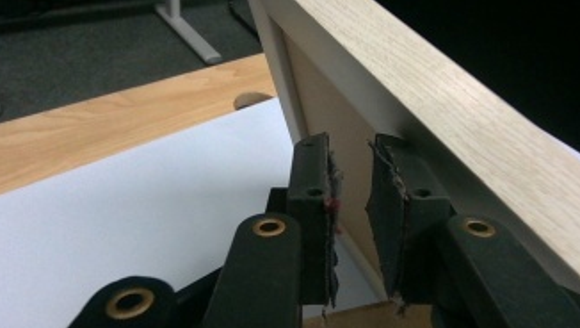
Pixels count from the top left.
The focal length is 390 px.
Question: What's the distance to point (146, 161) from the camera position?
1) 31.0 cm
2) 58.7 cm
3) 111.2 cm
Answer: 1

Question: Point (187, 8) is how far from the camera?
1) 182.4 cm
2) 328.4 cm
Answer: 1

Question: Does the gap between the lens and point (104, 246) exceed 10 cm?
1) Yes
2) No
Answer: 1

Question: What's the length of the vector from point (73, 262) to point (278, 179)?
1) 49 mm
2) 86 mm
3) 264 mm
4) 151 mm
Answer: 4

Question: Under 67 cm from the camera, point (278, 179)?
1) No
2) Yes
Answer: 2

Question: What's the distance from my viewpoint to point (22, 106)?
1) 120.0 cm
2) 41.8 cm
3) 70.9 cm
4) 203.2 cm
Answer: 1

